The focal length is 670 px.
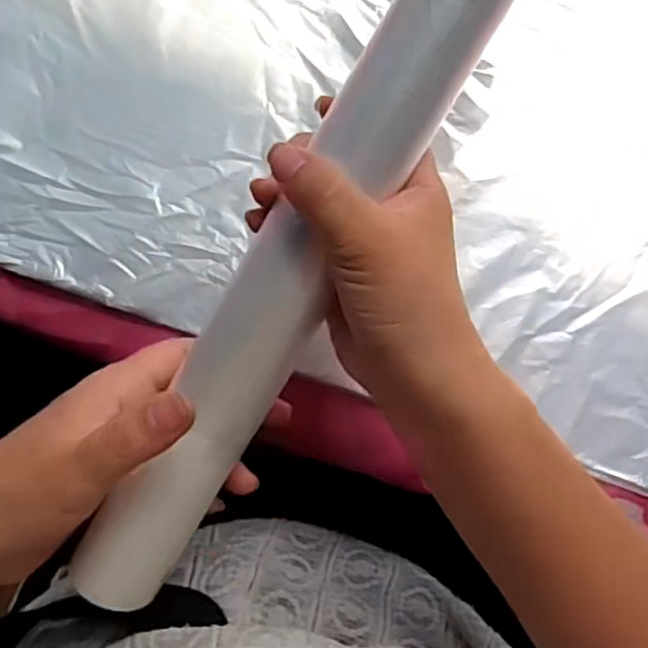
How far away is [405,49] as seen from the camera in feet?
0.78

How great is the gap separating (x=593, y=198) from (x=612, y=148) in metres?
0.03

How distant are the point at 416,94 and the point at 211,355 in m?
0.13

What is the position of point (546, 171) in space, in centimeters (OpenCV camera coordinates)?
(12.2, -8.4, 34.6)

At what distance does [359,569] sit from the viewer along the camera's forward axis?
38.4cm

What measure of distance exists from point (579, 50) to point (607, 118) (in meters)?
0.04

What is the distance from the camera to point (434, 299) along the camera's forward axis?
241mm

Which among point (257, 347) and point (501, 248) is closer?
point (257, 347)

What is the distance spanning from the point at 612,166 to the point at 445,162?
3.72 inches

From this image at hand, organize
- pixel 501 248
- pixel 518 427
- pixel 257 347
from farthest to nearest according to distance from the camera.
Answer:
1. pixel 501 248
2. pixel 257 347
3. pixel 518 427

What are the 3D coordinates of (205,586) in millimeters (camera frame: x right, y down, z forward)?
(-56, 131, 363)

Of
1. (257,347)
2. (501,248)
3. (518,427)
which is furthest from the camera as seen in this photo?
(501,248)

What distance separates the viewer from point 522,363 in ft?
1.14

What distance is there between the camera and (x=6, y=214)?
359 millimetres

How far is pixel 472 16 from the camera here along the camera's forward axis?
23.2cm

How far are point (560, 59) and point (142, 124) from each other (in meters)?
0.22

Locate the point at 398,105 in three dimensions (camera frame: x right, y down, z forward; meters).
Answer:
(0.029, -0.082, 0.244)

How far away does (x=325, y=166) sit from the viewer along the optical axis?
239 millimetres

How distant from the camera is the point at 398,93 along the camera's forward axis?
0.795 ft

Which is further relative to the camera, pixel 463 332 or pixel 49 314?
pixel 49 314

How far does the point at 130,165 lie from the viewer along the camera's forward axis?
35.8 centimetres

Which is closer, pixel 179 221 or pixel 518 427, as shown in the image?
pixel 518 427
